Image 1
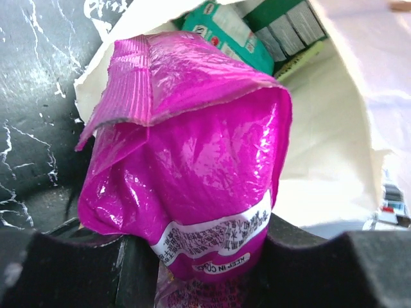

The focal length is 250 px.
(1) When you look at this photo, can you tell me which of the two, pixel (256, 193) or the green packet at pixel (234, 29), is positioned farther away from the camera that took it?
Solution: the green packet at pixel (234, 29)
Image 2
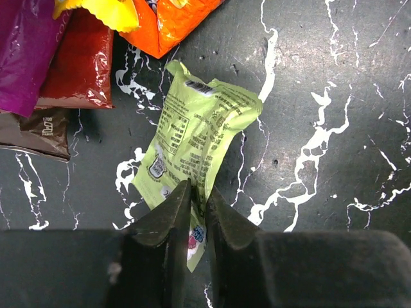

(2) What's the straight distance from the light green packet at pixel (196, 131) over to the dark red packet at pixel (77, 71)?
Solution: 2.8 in
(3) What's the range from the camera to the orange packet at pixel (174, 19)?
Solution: 5.3 in
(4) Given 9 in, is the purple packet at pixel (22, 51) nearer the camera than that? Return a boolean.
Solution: true
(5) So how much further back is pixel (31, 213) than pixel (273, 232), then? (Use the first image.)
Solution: 6.8 in
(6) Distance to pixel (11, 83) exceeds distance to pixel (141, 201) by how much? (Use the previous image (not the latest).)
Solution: 6.3 in
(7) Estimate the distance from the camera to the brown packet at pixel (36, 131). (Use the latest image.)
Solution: 6.3 in
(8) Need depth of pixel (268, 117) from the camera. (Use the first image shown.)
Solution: 2.7 in
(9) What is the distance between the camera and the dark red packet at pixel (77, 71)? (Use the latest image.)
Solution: 5.2 in
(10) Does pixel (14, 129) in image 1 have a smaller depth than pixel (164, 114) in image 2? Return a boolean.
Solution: false
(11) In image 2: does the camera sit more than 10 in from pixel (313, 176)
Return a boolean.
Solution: false
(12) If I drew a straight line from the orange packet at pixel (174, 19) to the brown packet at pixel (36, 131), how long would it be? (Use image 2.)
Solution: 4.4 in
